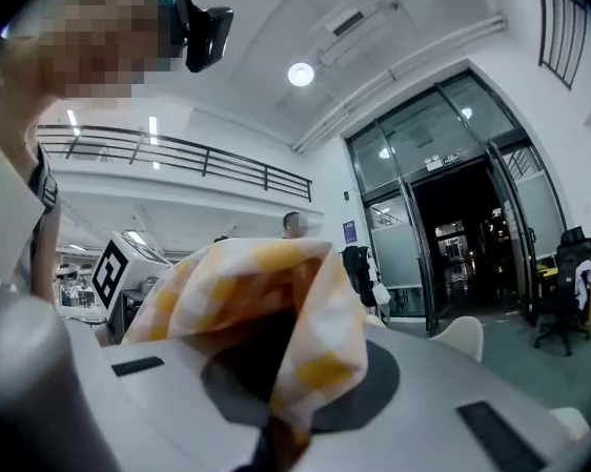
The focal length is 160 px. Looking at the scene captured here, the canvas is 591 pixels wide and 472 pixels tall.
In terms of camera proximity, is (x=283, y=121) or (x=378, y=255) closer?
(x=378, y=255)

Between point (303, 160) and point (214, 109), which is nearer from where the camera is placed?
point (214, 109)

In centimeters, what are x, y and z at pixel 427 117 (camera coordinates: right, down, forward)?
(257.6, -238.9, 209.6)

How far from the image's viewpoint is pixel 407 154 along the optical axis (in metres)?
2.494

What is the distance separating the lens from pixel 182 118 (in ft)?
8.130

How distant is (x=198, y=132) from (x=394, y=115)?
13.854 feet

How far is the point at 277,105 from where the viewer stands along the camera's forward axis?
3.663 m

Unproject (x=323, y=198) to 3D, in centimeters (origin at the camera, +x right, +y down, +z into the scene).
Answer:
(66.9, -92.0, 374.1)

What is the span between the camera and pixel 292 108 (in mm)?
3815

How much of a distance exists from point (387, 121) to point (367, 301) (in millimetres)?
3829

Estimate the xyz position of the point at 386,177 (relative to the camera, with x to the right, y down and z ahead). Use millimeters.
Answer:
(1866, -1227, 2864)

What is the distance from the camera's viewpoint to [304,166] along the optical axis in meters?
4.253

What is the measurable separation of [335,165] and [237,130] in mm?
2480

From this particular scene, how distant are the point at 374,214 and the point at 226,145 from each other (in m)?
3.442

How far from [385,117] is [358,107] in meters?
0.672

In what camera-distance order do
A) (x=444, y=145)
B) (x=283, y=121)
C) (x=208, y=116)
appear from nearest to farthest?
(x=444, y=145) → (x=208, y=116) → (x=283, y=121)

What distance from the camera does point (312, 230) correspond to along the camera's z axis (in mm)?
3923

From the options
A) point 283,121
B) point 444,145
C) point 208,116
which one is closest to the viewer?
point 444,145

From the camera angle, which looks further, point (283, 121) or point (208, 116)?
point (283, 121)

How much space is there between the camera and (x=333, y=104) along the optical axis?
11.403ft

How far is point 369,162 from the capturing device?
3.206 meters

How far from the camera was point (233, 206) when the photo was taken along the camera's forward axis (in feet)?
8.520

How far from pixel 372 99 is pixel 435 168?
214.3 cm
